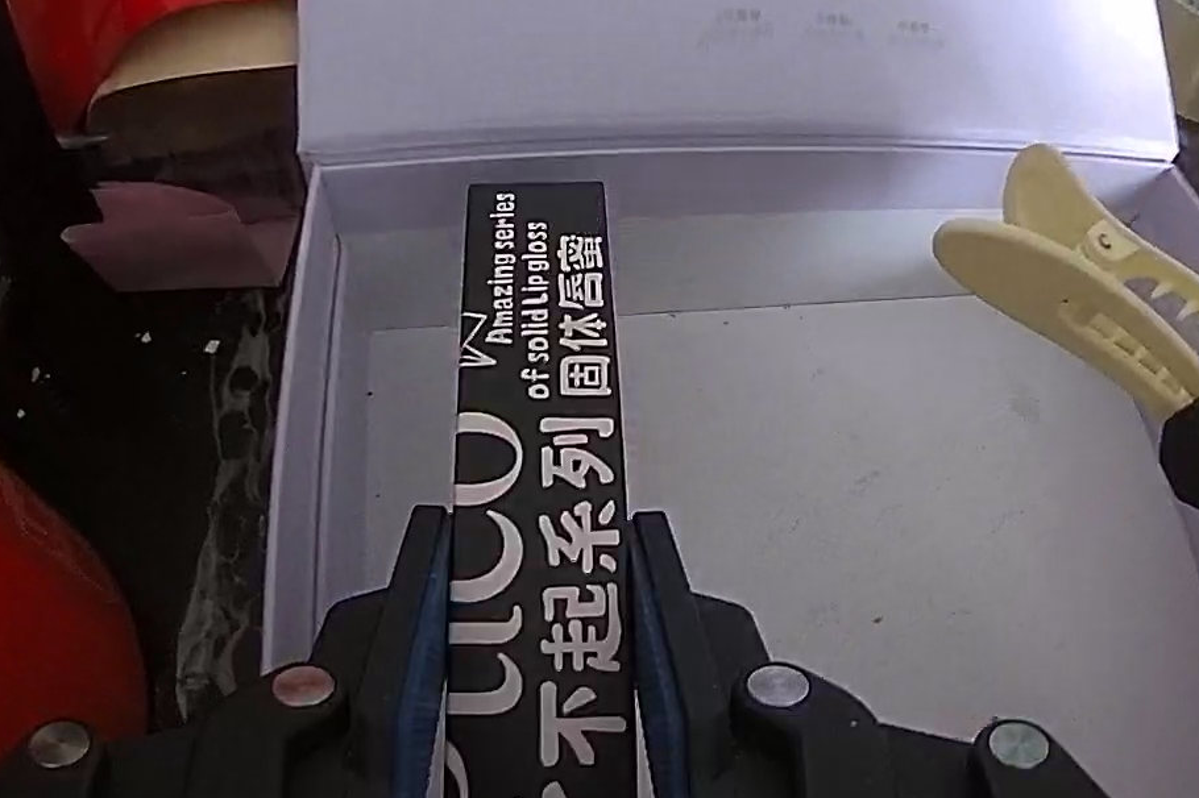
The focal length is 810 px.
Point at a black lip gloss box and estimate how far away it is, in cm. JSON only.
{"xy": [536, 616], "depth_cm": 10.4}
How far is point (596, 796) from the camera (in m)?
0.090
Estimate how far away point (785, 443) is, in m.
0.180
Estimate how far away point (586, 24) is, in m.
0.155
